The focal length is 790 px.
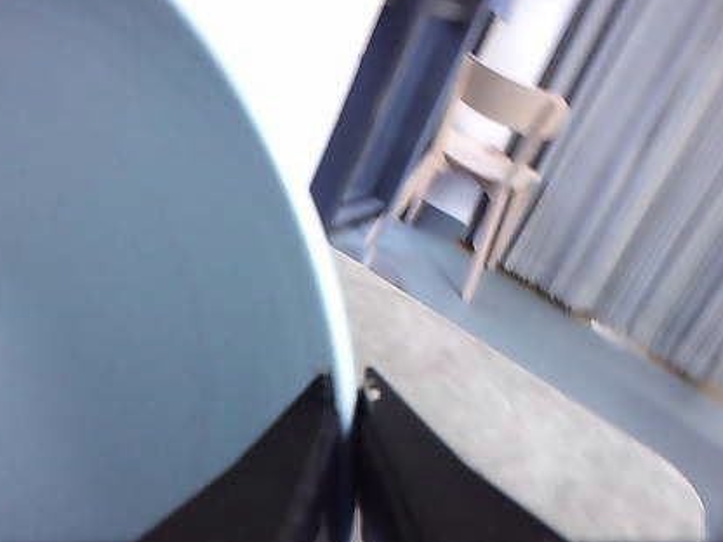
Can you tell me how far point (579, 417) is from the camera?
0.825 meters

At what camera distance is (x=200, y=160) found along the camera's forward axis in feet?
0.477

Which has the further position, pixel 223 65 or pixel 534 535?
pixel 223 65

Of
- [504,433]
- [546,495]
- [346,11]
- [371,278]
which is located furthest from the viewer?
[346,11]

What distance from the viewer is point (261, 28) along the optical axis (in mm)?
1205

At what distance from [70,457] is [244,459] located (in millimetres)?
92

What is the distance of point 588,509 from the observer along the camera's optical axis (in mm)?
680

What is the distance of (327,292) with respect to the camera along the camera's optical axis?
0.123 metres

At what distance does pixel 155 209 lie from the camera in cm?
15.4

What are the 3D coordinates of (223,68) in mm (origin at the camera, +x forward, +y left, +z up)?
(123, 22, 32)

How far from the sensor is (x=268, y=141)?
4.63 inches

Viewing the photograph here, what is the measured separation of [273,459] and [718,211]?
11.125ft

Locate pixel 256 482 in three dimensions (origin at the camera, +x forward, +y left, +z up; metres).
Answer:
(0.093, 0.012, -0.025)

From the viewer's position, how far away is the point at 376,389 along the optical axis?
0.402 ft

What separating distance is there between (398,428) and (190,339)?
65 millimetres

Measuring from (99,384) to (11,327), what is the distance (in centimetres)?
2.4

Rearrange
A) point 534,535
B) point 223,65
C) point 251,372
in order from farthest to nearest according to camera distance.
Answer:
point 251,372, point 223,65, point 534,535

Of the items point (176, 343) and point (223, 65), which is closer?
point (223, 65)

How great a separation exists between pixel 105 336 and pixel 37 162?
0.039 meters

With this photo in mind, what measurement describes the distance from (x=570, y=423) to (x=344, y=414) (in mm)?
732

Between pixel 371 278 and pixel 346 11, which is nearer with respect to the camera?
pixel 371 278

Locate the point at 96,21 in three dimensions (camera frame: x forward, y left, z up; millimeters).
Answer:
(142, 48, 46)

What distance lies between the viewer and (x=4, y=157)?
162mm
